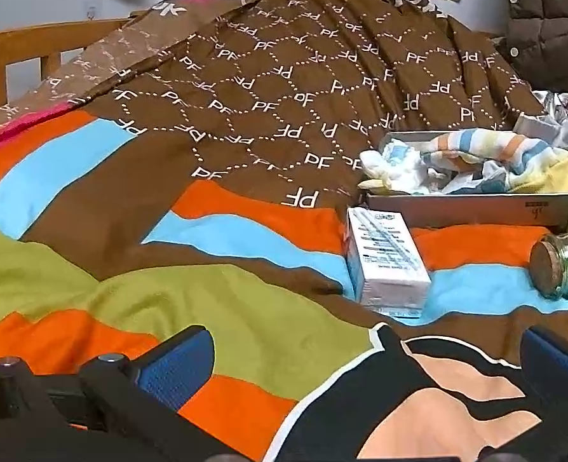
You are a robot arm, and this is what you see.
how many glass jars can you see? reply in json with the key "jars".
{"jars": 1}
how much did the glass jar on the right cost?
can't tell from a photo.
Which of the spot at pixel column 472, row 182 and the spot at pixel column 275, row 126 is the camera farther from? Answer in a sentence.
Comparing the spot at pixel column 275, row 126 and the spot at pixel column 472, row 182, the more distant object is the spot at pixel column 275, row 126.
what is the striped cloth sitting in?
the striped cloth is in a shallow open box.
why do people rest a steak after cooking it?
resting lets the juices settle so less runs out when you cut it.
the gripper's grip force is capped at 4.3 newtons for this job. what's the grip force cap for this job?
the grip force is capped at 4.3 newtons.
How far is the shallow box at pixel column 476, row 210 from me, looking through this camera? Answer in cm. Answer in a sentence.
The shallow box at pixel column 476, row 210 appears at a camera distance of 43.7 cm.
